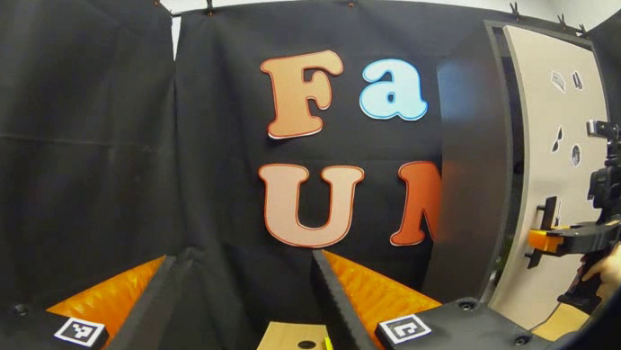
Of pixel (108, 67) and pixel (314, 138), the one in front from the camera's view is pixel (108, 67).
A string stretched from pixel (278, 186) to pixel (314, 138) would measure 20.5 cm.
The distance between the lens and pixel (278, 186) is 90.1 cm.
